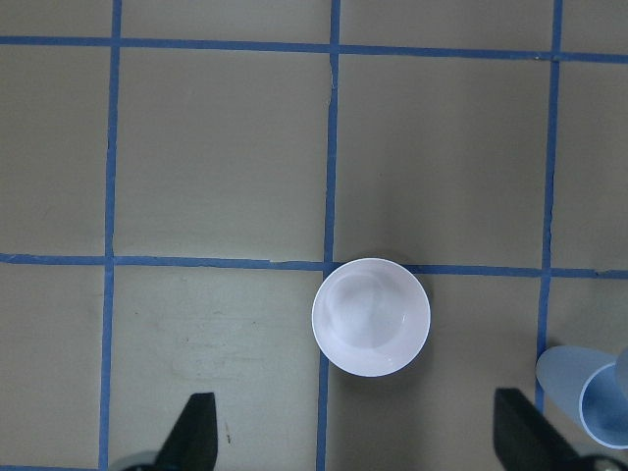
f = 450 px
[request] depth of the surface at [117, 365]
[A] 500 millimetres
[B] 2207 millimetres
[C] 1051 millimetres
[reply] A
[request] How far apart are the surface at [117, 365] and the surface at [45, 164] in real space, point to point?
[A] 157 millimetres
[B] 234 millimetres
[reply] B
[request] How far into the scene is the surface at [33, 299], counting from the camera?
[A] 956 millimetres
[B] 499 millimetres
[reply] B
[request] From this vantage point, how far off is the surface at [51, 206]?
[A] 341 millimetres
[B] 497 millimetres
[C] 234 millimetres
[reply] B
